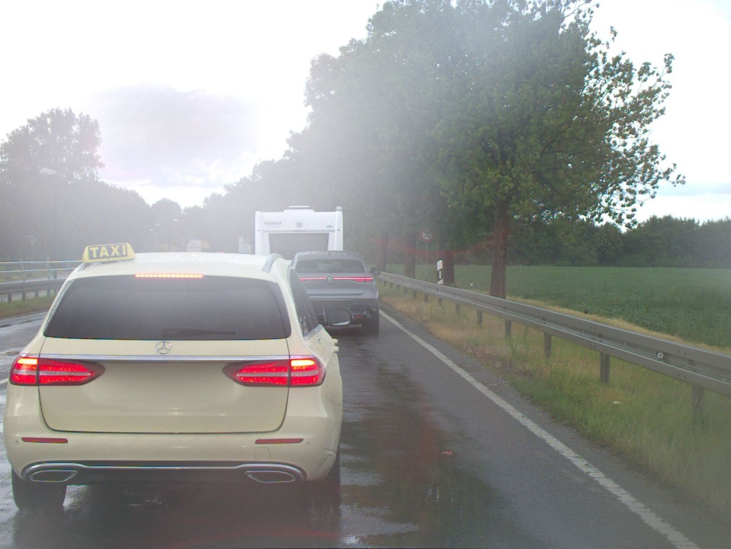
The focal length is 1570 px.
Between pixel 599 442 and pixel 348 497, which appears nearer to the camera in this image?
pixel 348 497

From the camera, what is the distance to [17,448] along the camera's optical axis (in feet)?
25.6

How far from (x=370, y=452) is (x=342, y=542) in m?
0.57

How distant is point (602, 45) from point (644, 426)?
123 ft

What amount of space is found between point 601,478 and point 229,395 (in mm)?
3573

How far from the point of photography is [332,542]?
26.2 feet

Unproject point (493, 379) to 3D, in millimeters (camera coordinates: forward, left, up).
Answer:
(18375, -1497, -1226)

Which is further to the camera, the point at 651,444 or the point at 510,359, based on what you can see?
the point at 510,359

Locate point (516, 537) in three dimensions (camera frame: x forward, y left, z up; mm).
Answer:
(8308, -802, -1384)

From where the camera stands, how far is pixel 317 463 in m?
7.83

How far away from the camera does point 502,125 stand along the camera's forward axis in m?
50.7

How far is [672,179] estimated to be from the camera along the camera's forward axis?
4744 centimetres

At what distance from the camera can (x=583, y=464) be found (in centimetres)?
1115

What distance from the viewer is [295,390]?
788 centimetres

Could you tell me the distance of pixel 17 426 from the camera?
307 inches

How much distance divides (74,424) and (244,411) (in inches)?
33.5

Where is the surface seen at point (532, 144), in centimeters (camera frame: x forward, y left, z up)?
(4811, -511, 395)

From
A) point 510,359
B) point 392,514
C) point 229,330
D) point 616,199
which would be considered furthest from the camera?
point 616,199

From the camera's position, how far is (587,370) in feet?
60.4

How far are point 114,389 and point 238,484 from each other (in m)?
0.77

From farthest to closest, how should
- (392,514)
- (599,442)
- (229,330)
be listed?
(599,442), (392,514), (229,330)

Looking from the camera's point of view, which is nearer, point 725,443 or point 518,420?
point 725,443

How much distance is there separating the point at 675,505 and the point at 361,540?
2.33 meters
